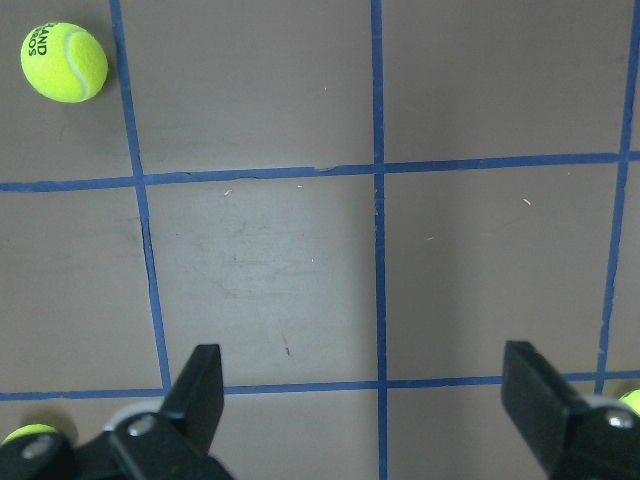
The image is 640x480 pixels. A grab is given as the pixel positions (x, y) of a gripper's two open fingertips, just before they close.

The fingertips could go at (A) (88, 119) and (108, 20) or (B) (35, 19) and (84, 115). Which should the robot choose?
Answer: B

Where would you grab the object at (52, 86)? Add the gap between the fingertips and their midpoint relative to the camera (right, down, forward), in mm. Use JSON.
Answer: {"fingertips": [[64, 114], [73, 12]], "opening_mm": 87, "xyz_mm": [-228, -153, 409]}

